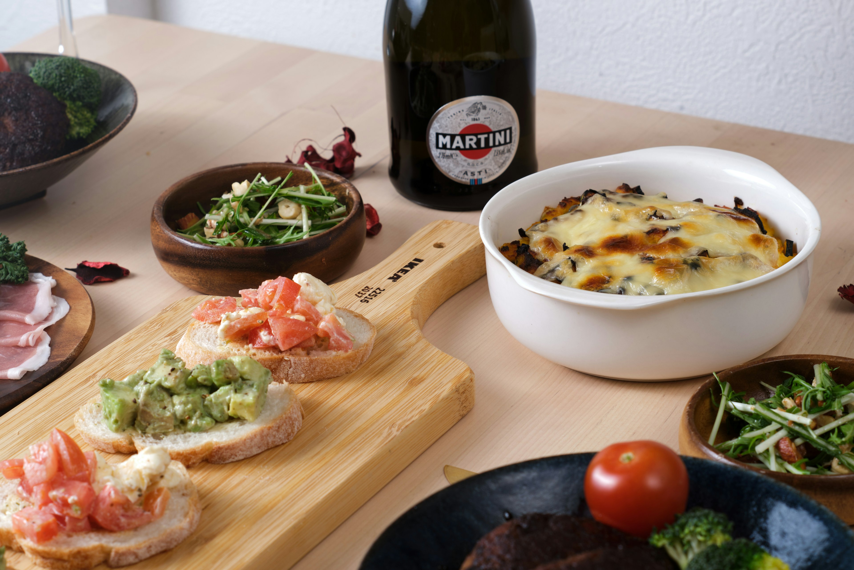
Query: So how much further back is pixel (259, 433) than the whole red tomato at (636, 486), then? No need to be exact.
Result: That's about 86 mm.
Query: Distance of the dark wooden bowl at (257, 258) relative to the whole red tomato at (636, 486)? No need to be exact.
Result: Roughly 280 mm.
Query: Quick one: depth of the toasted bread slice at (202, 442)? No need to be exact.
Result: Maybe 560 mm.
Query: Has the white ceramic gratin dish at (651, 318) got more than 370 mm of space between it and the camera?
Result: yes
Query: What's the distance to the dark wooden bowl at (257, 258) from the camera position? No need to be exact.
Result: 675 mm, roughly.
Query: Does pixel (467, 263) sit beyond the 300 mm mark from the camera?
Result: yes
Query: what is distance between the toasted bread slice at (202, 442) and pixel (544, 263)
No need to be exact.
Result: Roughly 193 mm.
